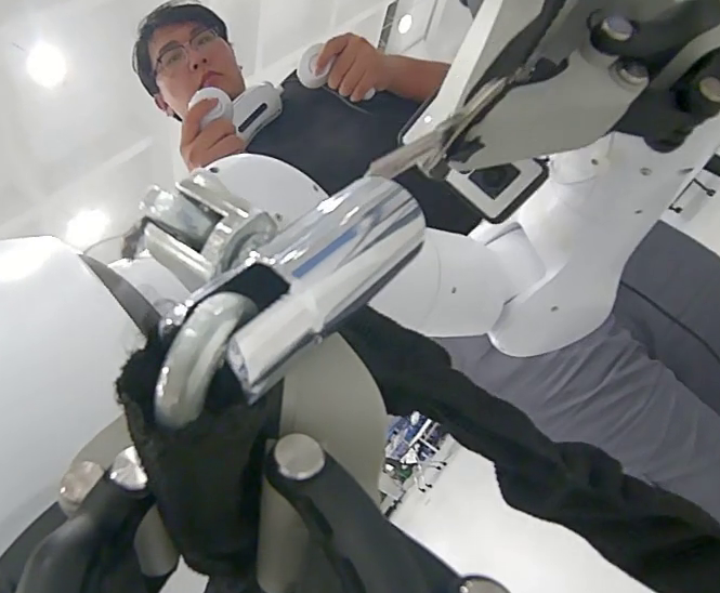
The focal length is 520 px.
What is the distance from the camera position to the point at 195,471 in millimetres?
76

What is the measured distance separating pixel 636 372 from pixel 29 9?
3.652m

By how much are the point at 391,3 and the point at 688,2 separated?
5.260 metres

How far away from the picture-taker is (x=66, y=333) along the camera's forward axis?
0.199 meters

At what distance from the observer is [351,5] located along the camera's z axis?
4.518m

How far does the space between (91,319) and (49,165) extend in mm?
3911

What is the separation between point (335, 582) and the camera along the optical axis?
0.070m

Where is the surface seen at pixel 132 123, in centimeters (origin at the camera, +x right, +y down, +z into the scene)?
(-169.2, -130.2, 367.4)

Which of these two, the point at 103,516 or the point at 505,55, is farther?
the point at 505,55

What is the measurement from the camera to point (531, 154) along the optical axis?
145 millimetres

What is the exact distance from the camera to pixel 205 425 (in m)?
0.073

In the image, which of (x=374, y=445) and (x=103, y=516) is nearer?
(x=103, y=516)

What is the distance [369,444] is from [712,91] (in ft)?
0.434

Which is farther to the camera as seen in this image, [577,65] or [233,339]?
[577,65]

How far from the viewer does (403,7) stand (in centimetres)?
485.6

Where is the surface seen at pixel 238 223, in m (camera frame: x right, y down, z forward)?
(-0.021, -0.013, 0.087)

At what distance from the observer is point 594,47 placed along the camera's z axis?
145mm

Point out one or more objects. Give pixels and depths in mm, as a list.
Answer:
- lock (334, 260): 82 mm
